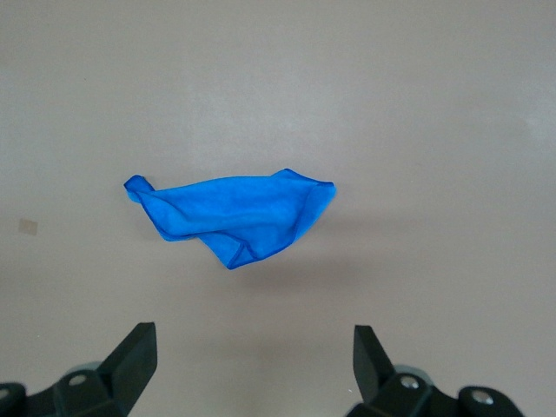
<question>Find: distance between gripper tips and the towel at 248,217.</question>
<answer>roughly 38.9 cm</answer>
